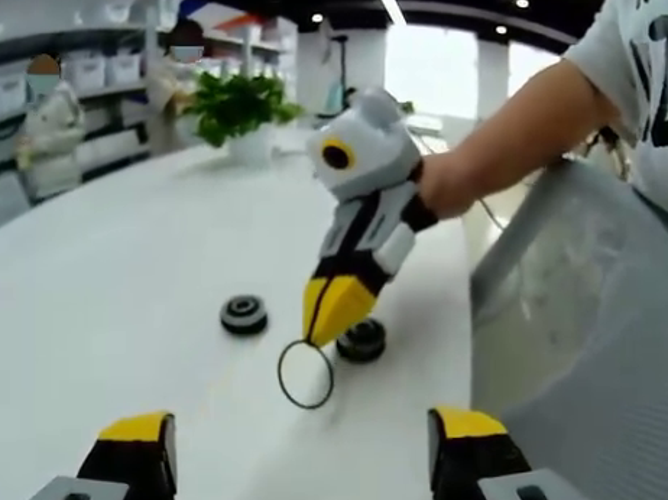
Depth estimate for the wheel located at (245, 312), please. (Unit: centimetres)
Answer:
Around 26 cm.
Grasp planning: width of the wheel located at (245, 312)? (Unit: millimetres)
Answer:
Around 41 mm.
